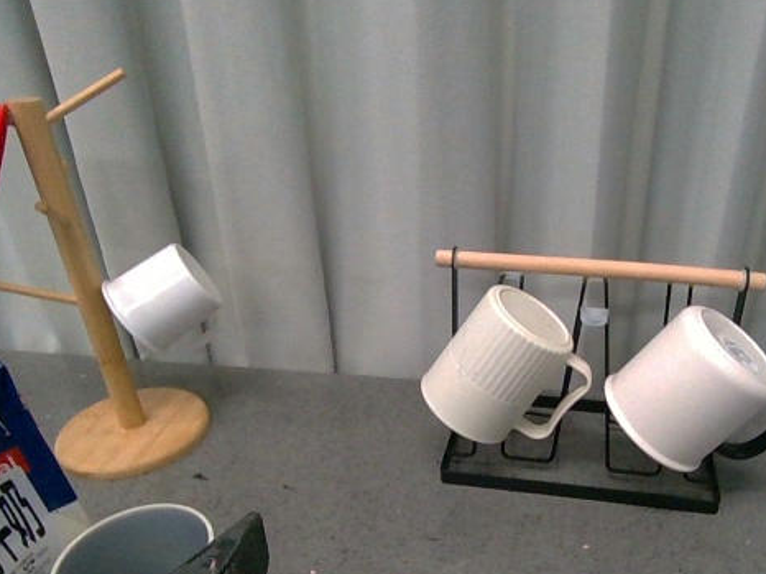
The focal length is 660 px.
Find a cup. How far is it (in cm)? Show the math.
Position in the image: (513, 346)
Edge pixels: (464, 435), (556, 317)
Apparent span = sqrt((556 - 464)**2 + (435 - 317)**2) = 150 px
Actual span ~ 11.2 cm
Depth = focal length * actual span / apparent span = 660 * 11.2 / 150 = 49.3 cm
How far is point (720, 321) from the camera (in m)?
0.466
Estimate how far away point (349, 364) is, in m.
0.708
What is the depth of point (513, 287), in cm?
54.7
